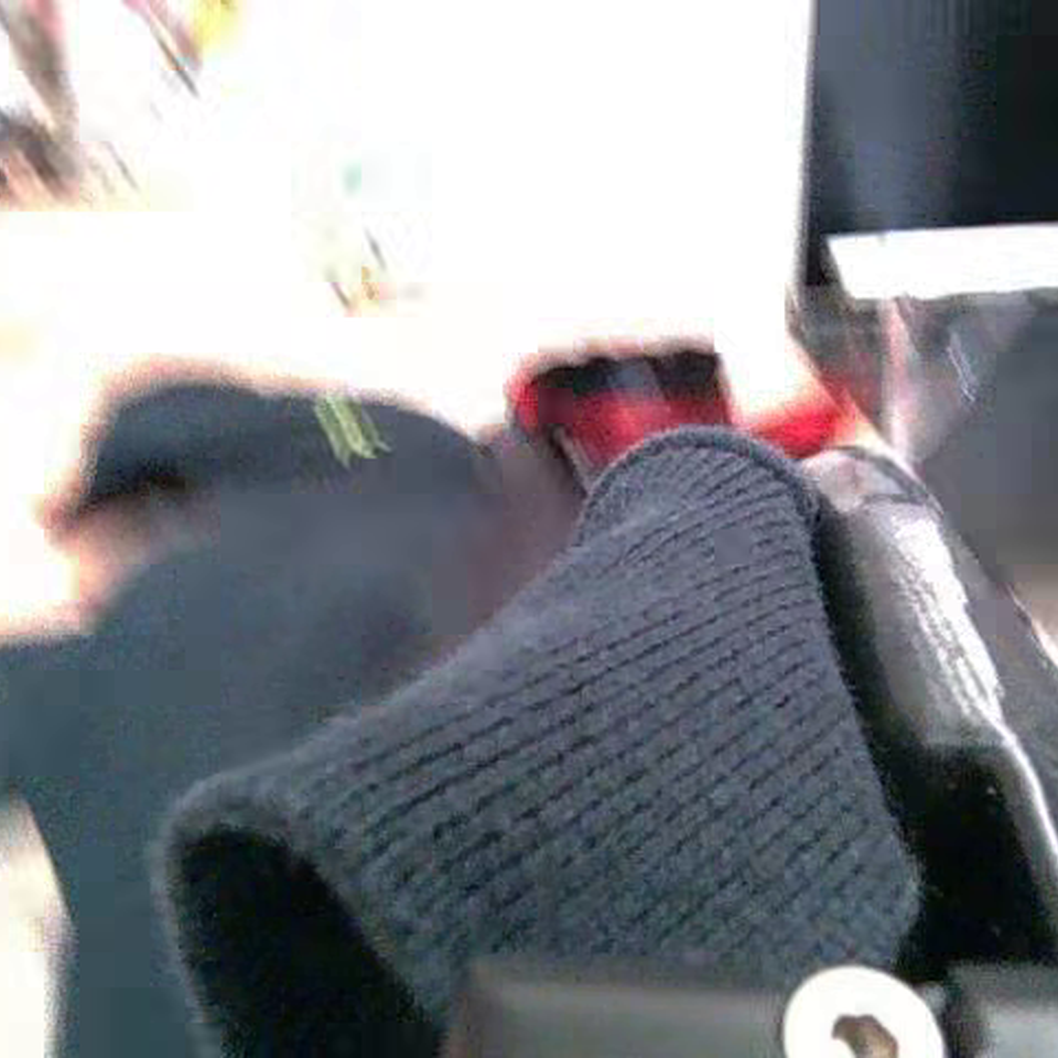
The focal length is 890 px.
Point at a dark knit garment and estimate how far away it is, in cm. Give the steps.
Pixel: (631, 776)
Endpoints: (159, 867), (842, 683)
Apparent size = √((842 - 159)² + (867 - 683)²) = 707 px
True size ≈ 5.3 cm
Distance from the camera = focal length × true size / apparent size = 890 × 5.3 / 707 = 6.7 cm
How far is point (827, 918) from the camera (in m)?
0.063
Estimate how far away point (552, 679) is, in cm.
6.1
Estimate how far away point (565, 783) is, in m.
0.063
